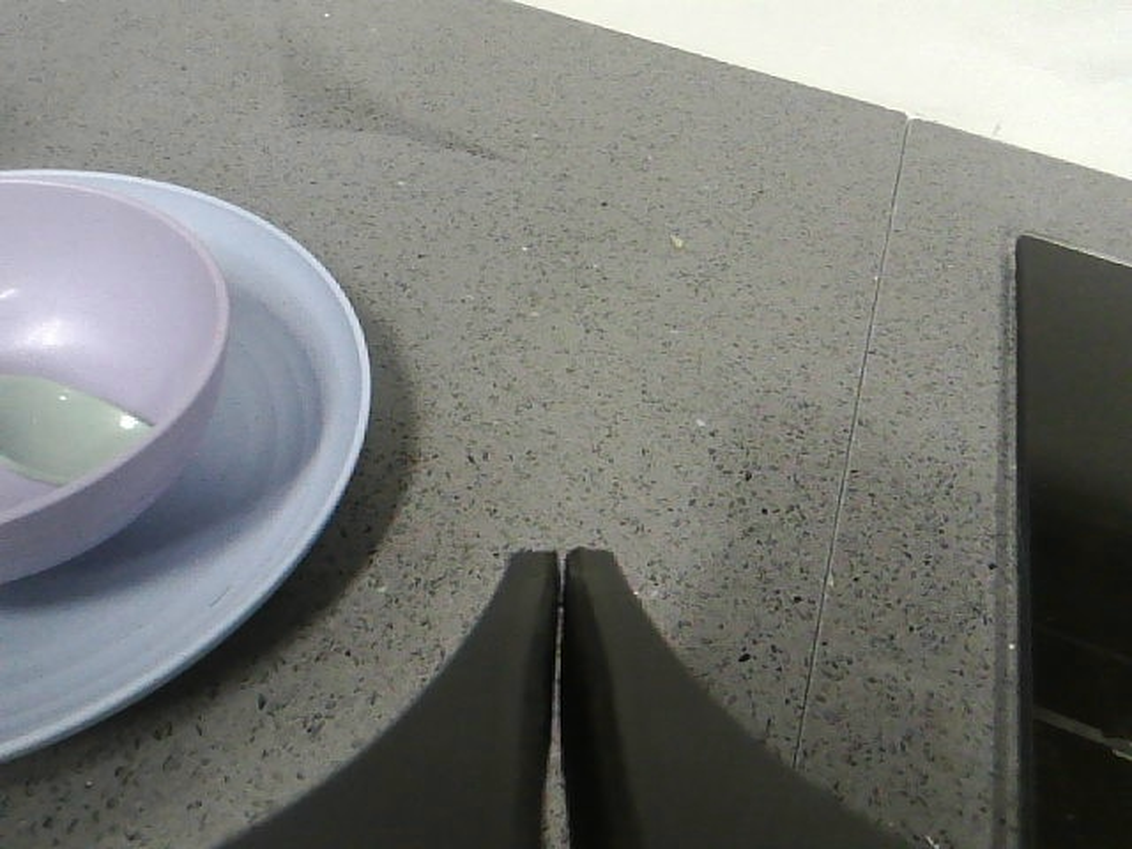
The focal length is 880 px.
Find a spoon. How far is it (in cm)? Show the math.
Pixel: (61, 432)
Edge pixels: (46, 482), (80, 391)
Size in the image = √((80 − 46)² + (482 − 391)²) = 97 px
True size ≈ 2.9 cm
Depth = focal length × true size / size in the image = 880 × 2.9 / 97 = 26.3 cm
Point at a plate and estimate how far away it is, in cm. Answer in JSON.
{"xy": [103, 627], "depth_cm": 22.3}
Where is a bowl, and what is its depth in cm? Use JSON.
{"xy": [112, 292], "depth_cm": 28.1}
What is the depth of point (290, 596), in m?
0.244
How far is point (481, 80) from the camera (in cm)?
47.1
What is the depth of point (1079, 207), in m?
0.456
